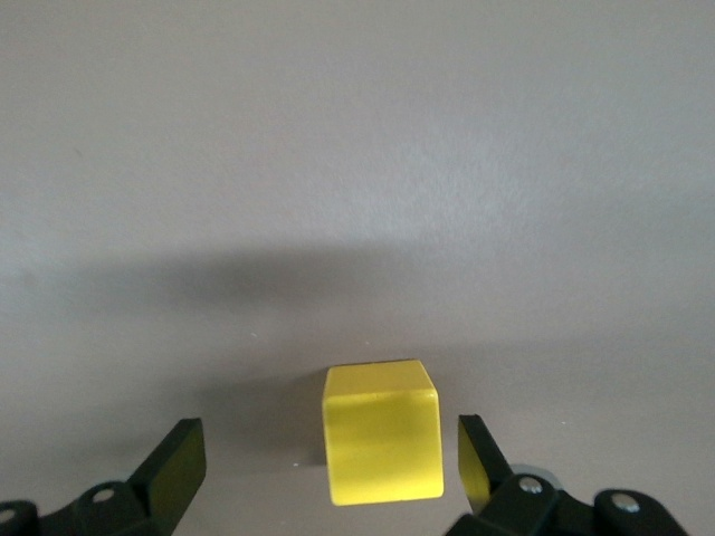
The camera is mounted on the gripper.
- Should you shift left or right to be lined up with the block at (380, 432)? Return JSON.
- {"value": "right"}
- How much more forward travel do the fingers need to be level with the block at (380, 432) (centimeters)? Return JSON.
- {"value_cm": 1.8}
